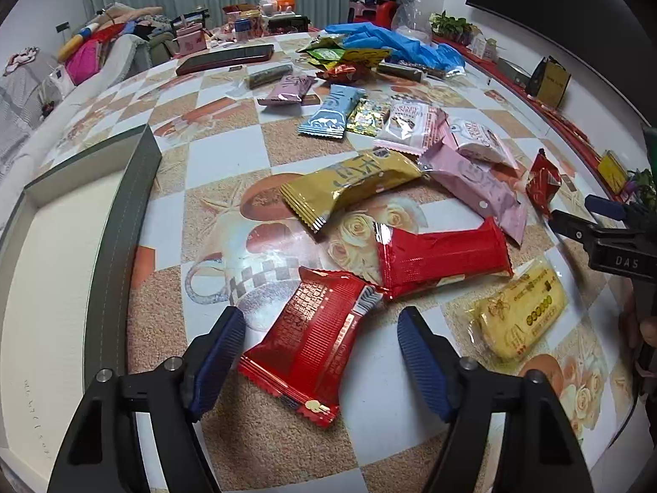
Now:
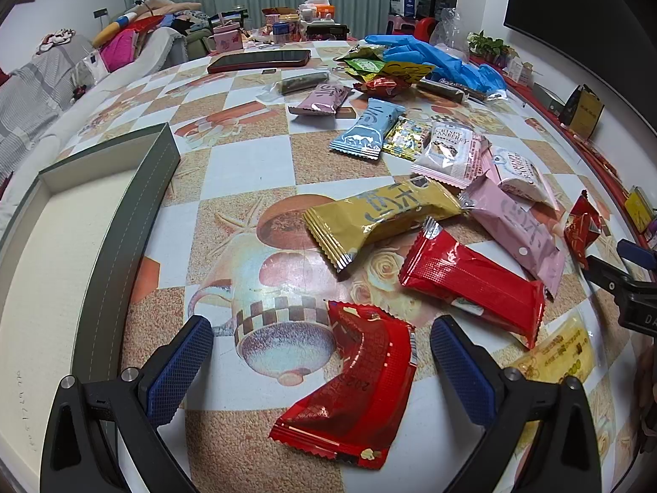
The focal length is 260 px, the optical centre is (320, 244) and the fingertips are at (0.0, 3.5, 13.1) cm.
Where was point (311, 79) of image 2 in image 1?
[276, 72]
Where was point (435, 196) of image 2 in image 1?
[396, 163]
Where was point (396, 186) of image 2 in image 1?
[360, 158]
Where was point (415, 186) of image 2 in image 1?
[377, 157]
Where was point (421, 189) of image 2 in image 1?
[383, 158]
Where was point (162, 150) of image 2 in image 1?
[145, 149]
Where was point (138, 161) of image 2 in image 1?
[124, 162]
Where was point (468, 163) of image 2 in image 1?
[425, 133]
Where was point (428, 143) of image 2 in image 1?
[387, 119]
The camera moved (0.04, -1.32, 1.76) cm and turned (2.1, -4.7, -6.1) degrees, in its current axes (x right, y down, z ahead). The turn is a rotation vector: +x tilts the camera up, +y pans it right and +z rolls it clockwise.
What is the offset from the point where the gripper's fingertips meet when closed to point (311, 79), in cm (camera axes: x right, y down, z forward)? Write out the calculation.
Match in image 1: (276, 72)
Lens distortion: too large to triangulate
Depth ≈ 24.5 cm
Right of the camera ≈ -1.0 cm
Down from the camera ≈ -18.3 cm
From the fingertips = (right, down, depth) − fingertips = (-1.0, -18.3, 24.5) − (0.0, 3.5, 13.1) = (-1.0, -21.8, 11.4) cm
Is that point where the fingertips would close? no
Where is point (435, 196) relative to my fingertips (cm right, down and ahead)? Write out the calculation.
Match in image 1: (396, 163)
Lens distortion: too large to triangulate
Depth ≈ 14.0 cm
Right of the camera ≈ 6.8 cm
Down from the camera ≈ -2.8 cm
From the fingertips = (right, down, depth) − fingertips = (6.8, -2.8, 14.0) − (0.0, 3.5, 13.1) = (6.8, -6.3, 0.9) cm
Is that point where the fingertips would close? no
